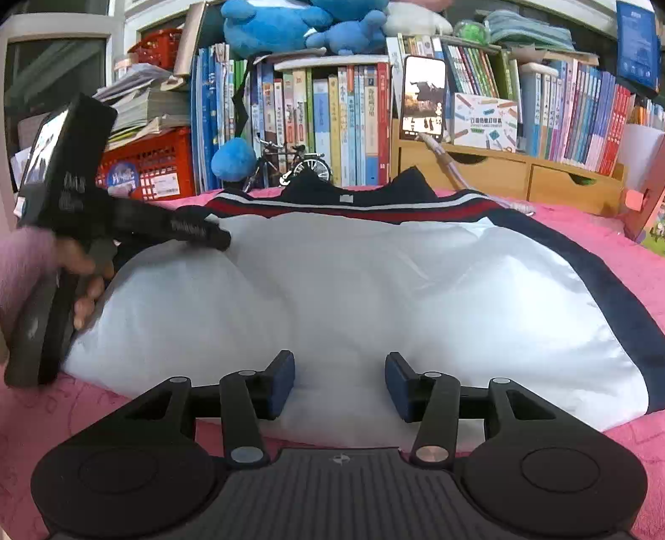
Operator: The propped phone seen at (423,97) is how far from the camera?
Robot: 0.472 meters.
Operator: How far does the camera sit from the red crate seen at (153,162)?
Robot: 0.511 meters.
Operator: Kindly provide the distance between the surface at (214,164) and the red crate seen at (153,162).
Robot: 0.152 meters.
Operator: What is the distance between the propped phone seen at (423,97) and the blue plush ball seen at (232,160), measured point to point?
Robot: 0.337 meters.
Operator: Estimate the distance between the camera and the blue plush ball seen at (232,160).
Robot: 0.473 meters.
